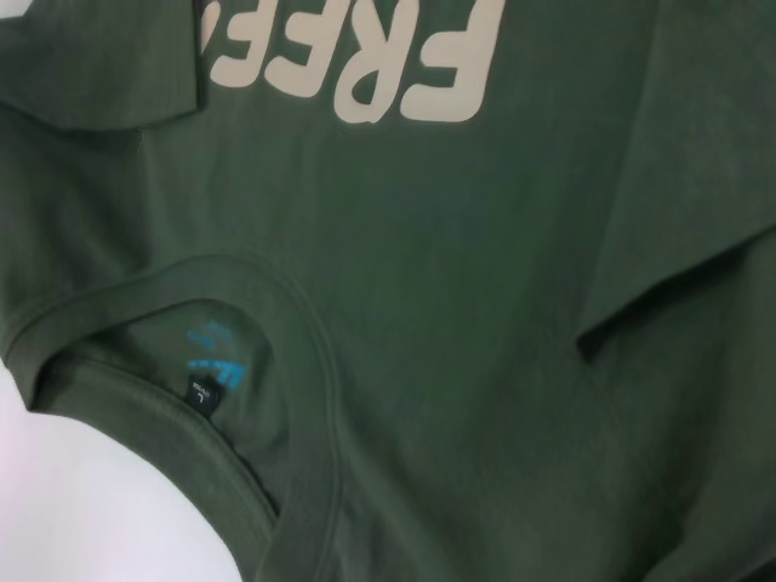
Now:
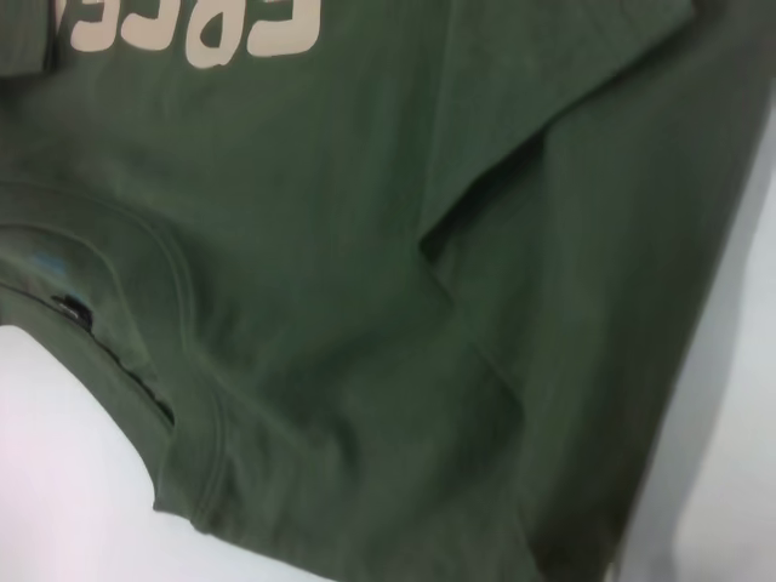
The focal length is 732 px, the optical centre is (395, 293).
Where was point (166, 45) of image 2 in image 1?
[313, 94]
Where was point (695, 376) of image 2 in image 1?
out of view
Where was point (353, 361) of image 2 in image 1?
[485, 452]
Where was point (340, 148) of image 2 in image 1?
[493, 226]
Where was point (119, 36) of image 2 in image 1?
[262, 77]
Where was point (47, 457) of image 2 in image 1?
[131, 491]
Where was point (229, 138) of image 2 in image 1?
[370, 198]
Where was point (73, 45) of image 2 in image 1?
[212, 78]
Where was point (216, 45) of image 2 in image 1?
[367, 102]
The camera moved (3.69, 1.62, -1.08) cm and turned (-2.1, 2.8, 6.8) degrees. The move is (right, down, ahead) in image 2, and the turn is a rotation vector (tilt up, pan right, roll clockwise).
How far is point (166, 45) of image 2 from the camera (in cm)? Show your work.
Match in image 1: (313, 94)
Lens distortion: small
Without the rotation = (313, 94) rotated by (2.1, -2.8, -6.8) degrees = (250, 77)
Disparity in x = 250 - 166 = 84 px
Pixels from centre = 250 - 395 = -145 px
Depth = (focal length * move right - pixels from centre * move ahead) / disparity = (732 * 3.69 - (-145) * (-1.08)) / 84 = (2701.08 - 156.6) / 84 = 2544.48 / 84 = 30.3 cm
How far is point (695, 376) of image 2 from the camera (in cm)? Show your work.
Match in image 1: out of view, so can't triangulate
Depth: about 19.4 cm
